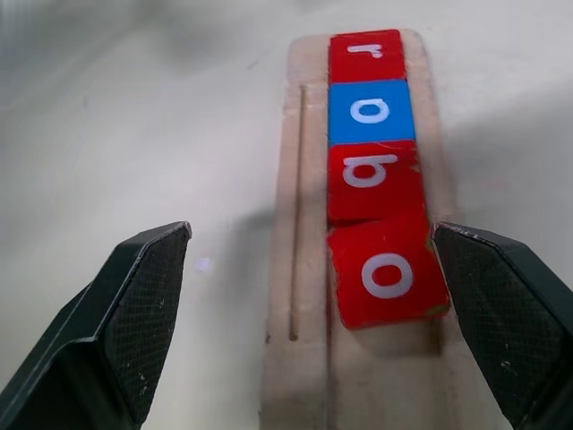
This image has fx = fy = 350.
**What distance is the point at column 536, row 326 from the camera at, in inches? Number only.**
2.4

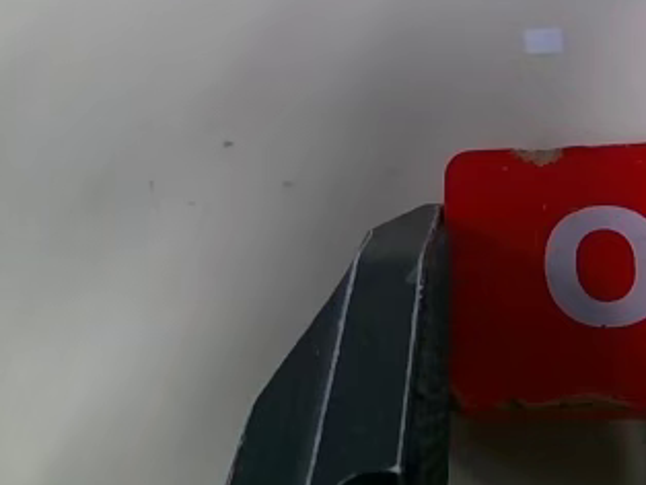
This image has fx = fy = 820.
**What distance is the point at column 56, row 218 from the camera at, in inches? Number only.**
5.1

